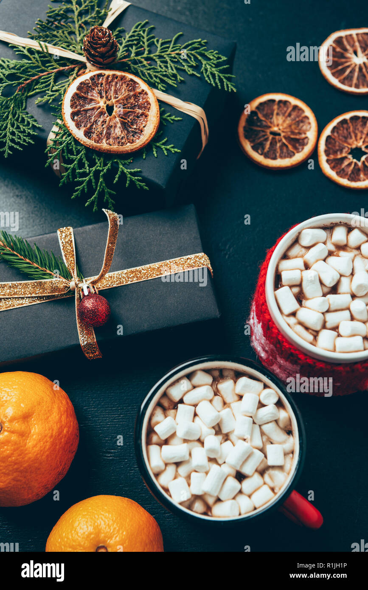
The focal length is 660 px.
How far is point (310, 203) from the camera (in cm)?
42.4
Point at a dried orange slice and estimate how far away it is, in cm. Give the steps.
Location: (110, 111)
Endpoints: (63, 99), (158, 124)
Span in the image = √((158 − 63)² + (124 − 99)²) = 98 px
Actual span ≈ 5.6 cm
Distance from the camera = focal length × actual span / span in the image = 660 × 5.6 / 98 = 37.7 cm
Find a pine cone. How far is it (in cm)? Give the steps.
Location: (100, 46)
Endpoints: (96, 26), (103, 66)
Span in the image = √((103 − 96)² + (66 − 26)²) = 41 px
Actual span ≈ 2.2 cm
Distance from the camera = focal length × actual span / span in the image = 660 × 2.2 / 41 = 35.4 cm
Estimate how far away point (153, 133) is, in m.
0.380
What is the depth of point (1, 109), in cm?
38.5
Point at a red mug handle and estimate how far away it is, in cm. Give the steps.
Location: (301, 511)
Endpoints: (286, 500), (321, 525)
Span in the image = √((321 − 286)² + (525 − 500)²) = 43 px
Actual span ≈ 2.3 cm
Distance from the camera = focal length × actual span / span in the image = 660 × 2.3 / 43 = 35.3 cm
